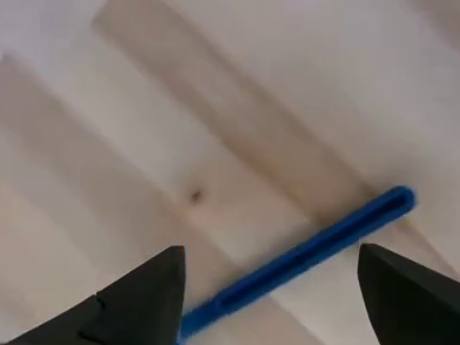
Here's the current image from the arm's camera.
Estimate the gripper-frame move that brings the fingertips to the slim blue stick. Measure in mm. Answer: right by 44; up by 5; forward by 35
